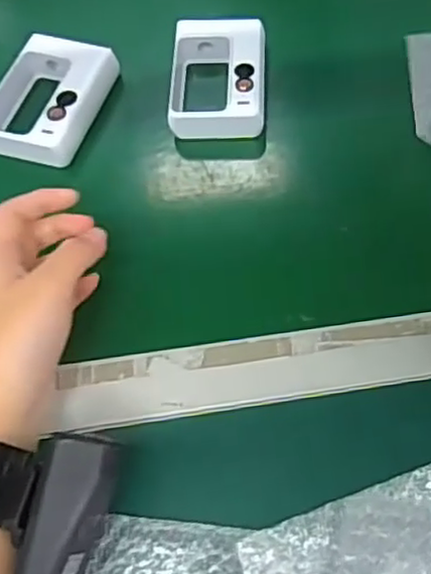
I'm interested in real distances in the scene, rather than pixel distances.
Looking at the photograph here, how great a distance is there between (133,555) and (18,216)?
19.0 centimetres

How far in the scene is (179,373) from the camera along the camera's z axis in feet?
1.305

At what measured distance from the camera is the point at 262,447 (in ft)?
1.433

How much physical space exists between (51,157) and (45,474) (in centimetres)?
22.8

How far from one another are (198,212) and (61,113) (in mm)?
116

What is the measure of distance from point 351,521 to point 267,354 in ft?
0.359

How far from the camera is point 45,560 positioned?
1.044ft

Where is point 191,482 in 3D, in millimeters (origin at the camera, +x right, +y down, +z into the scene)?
(-12, 123, 432)

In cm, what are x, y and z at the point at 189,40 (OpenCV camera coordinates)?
(-1.7, -18.3, 49.7)

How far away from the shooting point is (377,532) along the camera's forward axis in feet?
1.037

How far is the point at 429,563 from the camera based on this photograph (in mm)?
301

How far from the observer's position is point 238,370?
0.395 meters

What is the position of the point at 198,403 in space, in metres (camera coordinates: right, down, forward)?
(-0.007, 0.066, 0.389)

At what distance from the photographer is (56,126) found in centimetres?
46.6

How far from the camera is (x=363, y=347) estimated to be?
38.7cm

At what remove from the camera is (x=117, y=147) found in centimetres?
49.0

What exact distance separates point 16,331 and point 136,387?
3.28 inches
